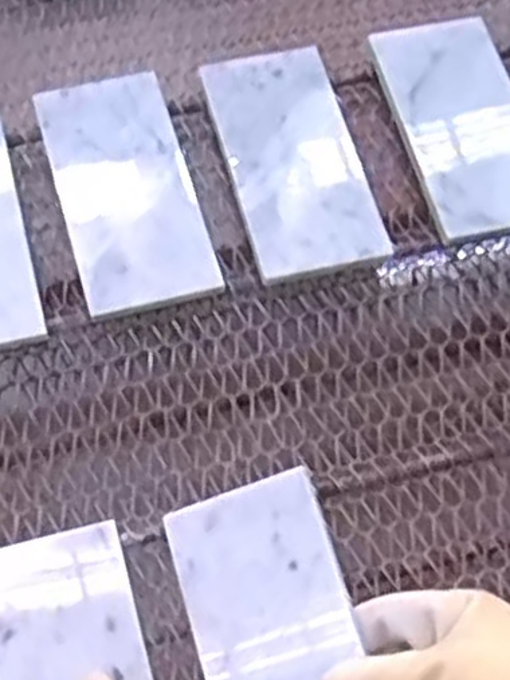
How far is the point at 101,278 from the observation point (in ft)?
1.780

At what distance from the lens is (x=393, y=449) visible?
20.62 inches

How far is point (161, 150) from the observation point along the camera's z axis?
0.584 metres

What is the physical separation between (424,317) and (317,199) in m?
0.094

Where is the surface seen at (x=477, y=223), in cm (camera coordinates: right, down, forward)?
(13.2, -6.9, 58.2)

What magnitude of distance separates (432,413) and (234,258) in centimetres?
14.6

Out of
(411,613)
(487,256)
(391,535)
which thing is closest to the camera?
(411,613)

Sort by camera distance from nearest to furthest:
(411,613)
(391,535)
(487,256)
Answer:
(411,613)
(391,535)
(487,256)

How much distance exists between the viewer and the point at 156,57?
25.01 inches

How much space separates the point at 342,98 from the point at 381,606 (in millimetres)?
340

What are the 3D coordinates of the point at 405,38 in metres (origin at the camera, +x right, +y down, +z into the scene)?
(0.098, -0.197, 0.639)

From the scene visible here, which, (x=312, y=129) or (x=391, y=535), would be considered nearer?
(x=391, y=535)

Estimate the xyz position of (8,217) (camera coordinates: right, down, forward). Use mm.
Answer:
(-144, -71, 555)

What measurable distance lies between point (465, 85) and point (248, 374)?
245 mm

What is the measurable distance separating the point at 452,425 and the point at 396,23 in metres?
0.299

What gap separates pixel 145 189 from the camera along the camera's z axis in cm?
56.7

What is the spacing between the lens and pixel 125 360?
536mm

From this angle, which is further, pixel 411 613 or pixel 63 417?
pixel 63 417

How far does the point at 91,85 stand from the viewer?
606mm

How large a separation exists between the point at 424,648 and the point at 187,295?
23.3 cm

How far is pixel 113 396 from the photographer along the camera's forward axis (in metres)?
0.527

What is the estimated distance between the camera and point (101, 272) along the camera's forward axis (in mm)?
543
